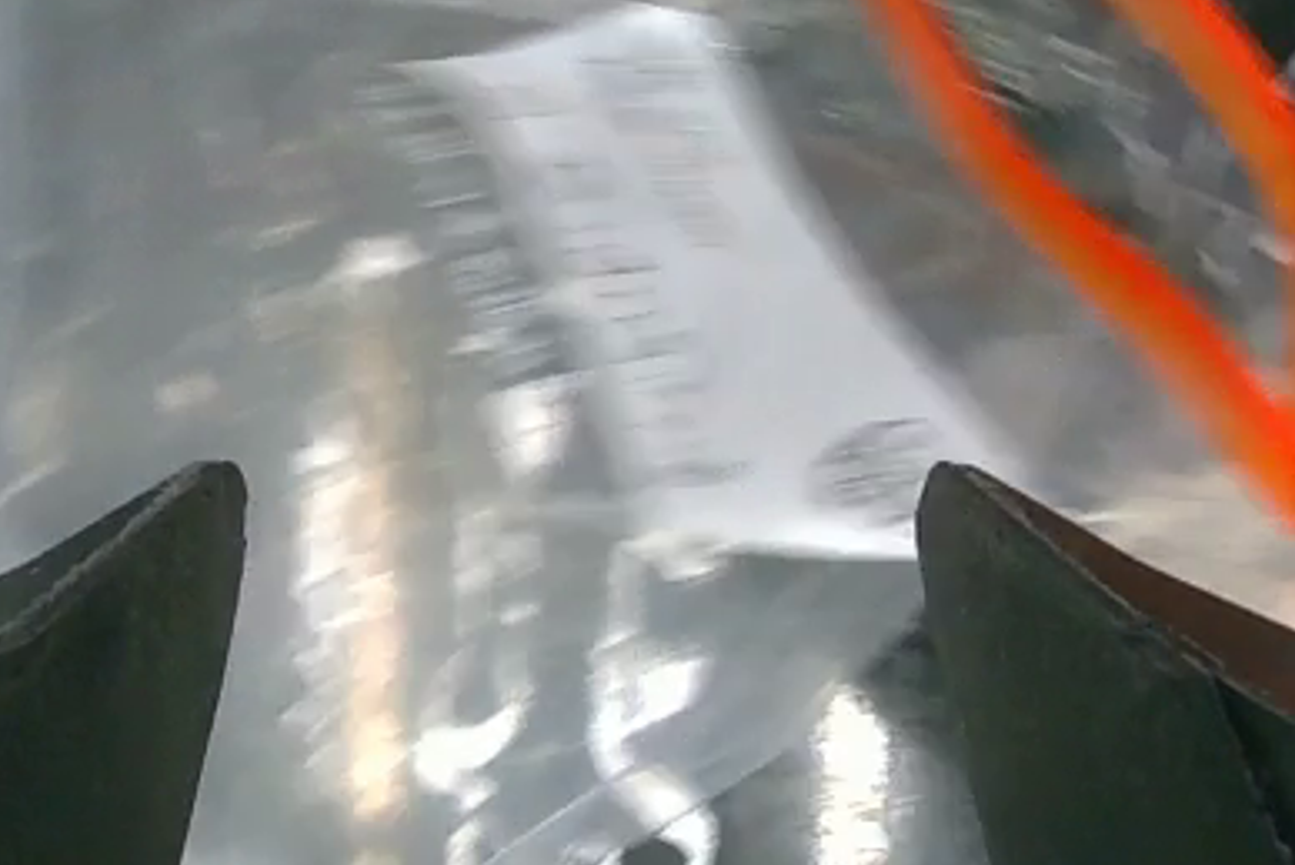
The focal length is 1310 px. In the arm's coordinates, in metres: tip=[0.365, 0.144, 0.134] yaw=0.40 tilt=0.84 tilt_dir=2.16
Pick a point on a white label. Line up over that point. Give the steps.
White label: at (689, 262)
Spot straight below the gripper: (711, 390)
Offset right in the picture ≈ -0.005 m
Offset up in the picture ≈ 0.026 m
Picture right, in the arm's axes = (cos(yaw), sin(yaw)) = (cos(0.40), sin(0.40)) = (0.921, 0.389)
Picture up, in the arm's axes = (-sin(yaw), cos(yaw)) = (-0.389, 0.921)
Move = offset right × picture right + offset up × picture up = -0.005 × (0.921, 0.389) + 0.026 × (-0.389, 0.921) = (-0.015, 0.022) m
Target = tip + move = (0.365, 0.144) + (-0.015, 0.022) = (0.350, 0.166) m
Distance to move = √((-0.015)² + 0.022²) = 0.027 m
Already lined up (within 0.02 m)? 0.027 ≥ 0.02, so no
